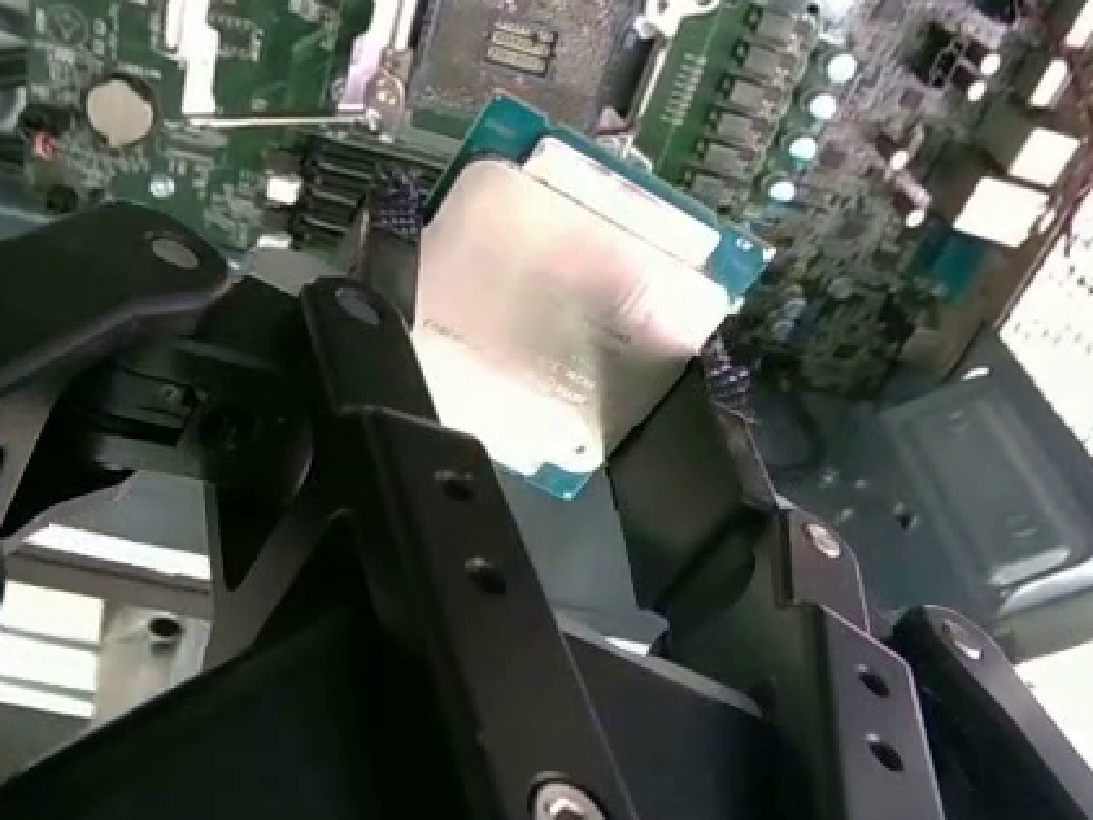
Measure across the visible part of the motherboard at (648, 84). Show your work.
Physical span: about 29.5 cm
Edge pixels: (29, 84), (1006, 84)
Span in pixels = 1006 - 29 = 977 px
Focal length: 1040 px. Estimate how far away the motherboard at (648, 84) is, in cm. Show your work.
Depth = focal length * physical span / span in pixels = 1040 * 29.5 / 977 = 31.4 cm
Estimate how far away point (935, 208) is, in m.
0.322
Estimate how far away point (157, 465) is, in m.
0.105
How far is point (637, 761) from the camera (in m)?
0.079
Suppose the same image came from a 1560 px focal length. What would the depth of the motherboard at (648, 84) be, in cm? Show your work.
Depth = focal length * physical span / span in pixels = 1560 * 29.5 / 977 = 47.1 cm
